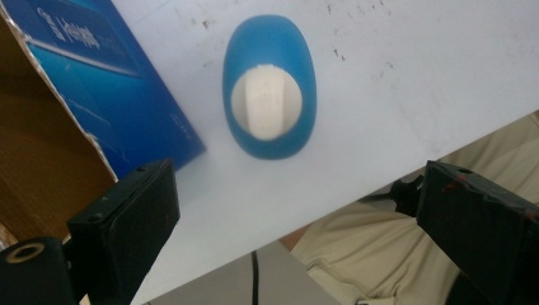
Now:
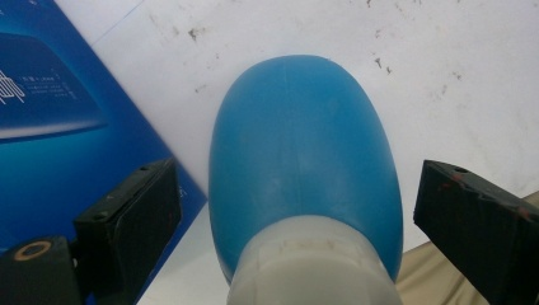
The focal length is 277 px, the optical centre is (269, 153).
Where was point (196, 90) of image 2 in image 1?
[205, 65]
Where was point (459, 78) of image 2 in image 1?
[391, 66]
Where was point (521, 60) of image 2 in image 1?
[431, 57]
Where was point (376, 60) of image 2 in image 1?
[335, 50]
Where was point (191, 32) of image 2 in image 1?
[204, 23]
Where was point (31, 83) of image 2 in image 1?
[101, 40]
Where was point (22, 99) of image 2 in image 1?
[98, 47]
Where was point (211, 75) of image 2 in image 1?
[217, 54]
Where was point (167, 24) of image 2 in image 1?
[188, 16]
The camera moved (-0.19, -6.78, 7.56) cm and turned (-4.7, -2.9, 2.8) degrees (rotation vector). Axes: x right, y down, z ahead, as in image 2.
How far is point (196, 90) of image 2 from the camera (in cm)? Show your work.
In image 1: (205, 65)
Lens distortion: small
Corrected for the turn = (205, 65) rotated by (4.7, 2.9, -2.8) degrees = (213, 43)
Shift in y = 43 - 90 = -47 px
Pixels from centre = 43 - 153 = -110 px
Depth = (focal length * move down - pixels from centre * move ahead) / shift = (277 * (-6.78) - (-110) * 7.56) / (-47) = (-1878.06 - (-831.6)) / (-47) = -1046.46 / (-47) = 22.3 cm
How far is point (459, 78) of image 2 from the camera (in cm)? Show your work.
In image 1: (391, 66)
Lens distortion: small
Corrected for the turn = (391, 66) rotated by (4.7, 2.9, -2.8) degrees = (407, 31)
Shift in x = 407 - 459 = -52 px
Pixels from centre = 407 - 269 = 138 px
Depth = (focal length * move right - pixels from centre * move ahead) / shift = (277 * (-0.19) - 138 * 7.56) / (-52) = (-52.63 - 1043.28) / (-52) = -1095.91 / (-52) = 21.1 cm
